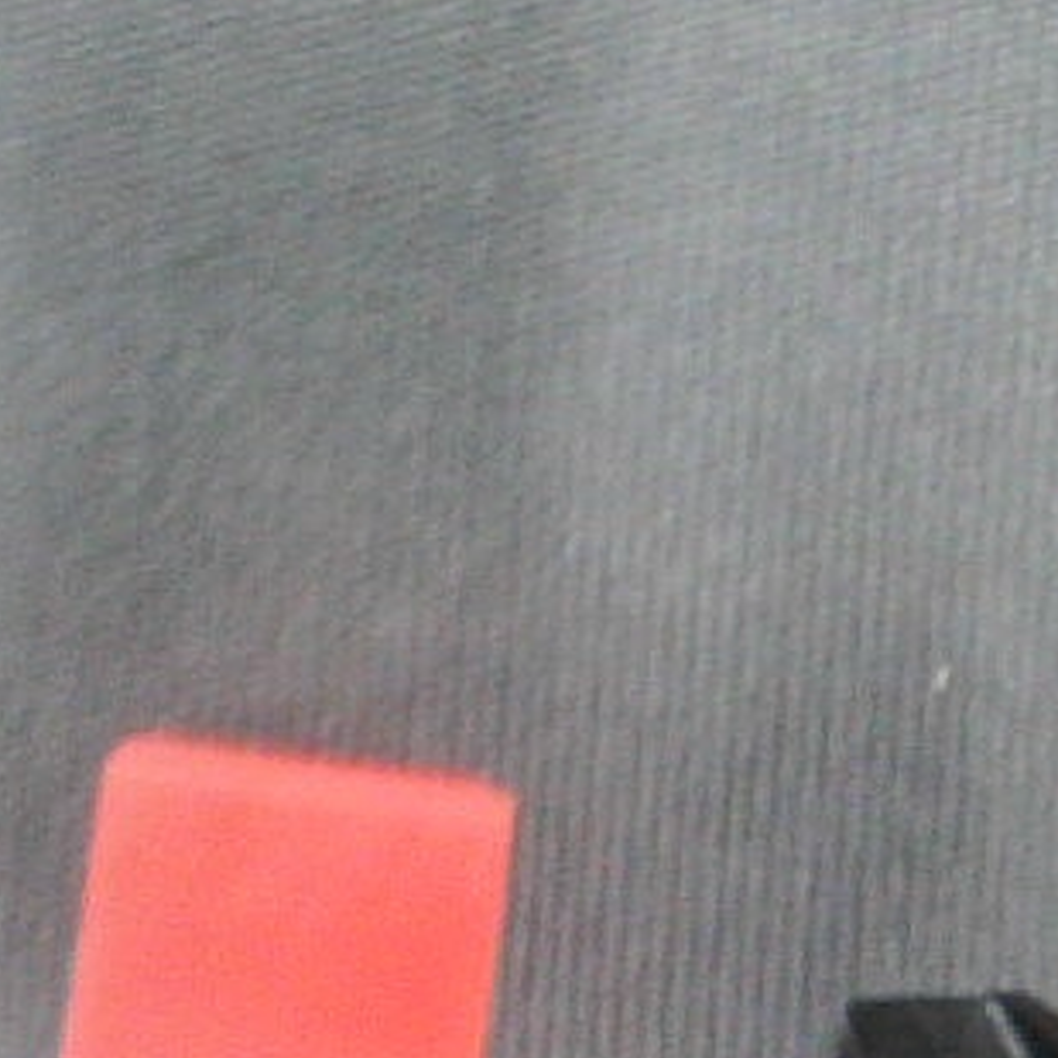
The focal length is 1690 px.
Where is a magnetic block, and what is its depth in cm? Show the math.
Pixel: (292, 912)
Endpoints: (76, 953), (486, 1011)
Apparent span = √((486 − 76)² + (1011 − 953)²) = 414 px
Real span ≈ 3.6 cm
Depth = focal length × real span ÷ apparent span = 1690 × 3.6 ÷ 414 = 14.7 cm
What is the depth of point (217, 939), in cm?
14.6
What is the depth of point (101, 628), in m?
0.177
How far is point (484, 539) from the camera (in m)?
0.179
